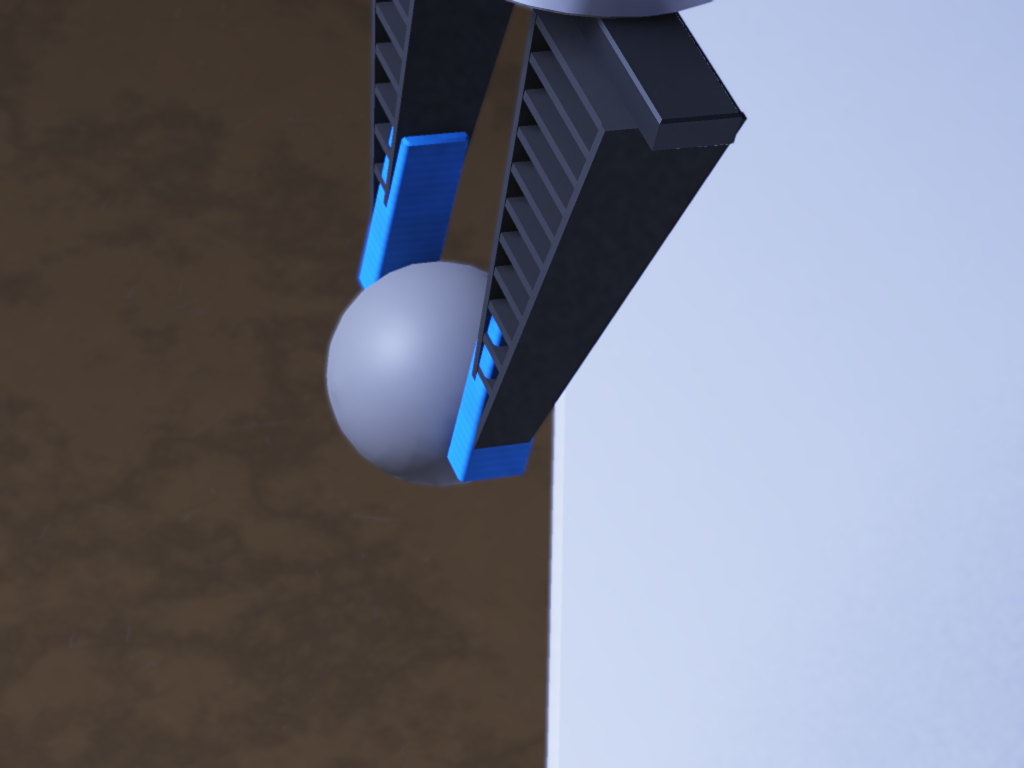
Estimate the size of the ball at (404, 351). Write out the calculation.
Actual size: about 3.7 cm
Opposite edges: (394, 476), (412, 264)
Size in pixels = sqrt((412 - 394)^2 + (476 - 264)^2) = 213 px
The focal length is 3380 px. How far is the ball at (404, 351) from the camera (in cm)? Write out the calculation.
Distance = focal length * actual size / size in pixels = 3380 * 3.7 / 213 = 58.7 cm
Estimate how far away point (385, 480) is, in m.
1.839
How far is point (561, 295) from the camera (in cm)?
53.5
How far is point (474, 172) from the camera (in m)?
2.046
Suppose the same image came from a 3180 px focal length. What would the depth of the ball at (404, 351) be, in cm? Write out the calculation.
Distance = focal length * actual size / size in pixels = 3180 * 3.7 / 213 = 55.2 cm
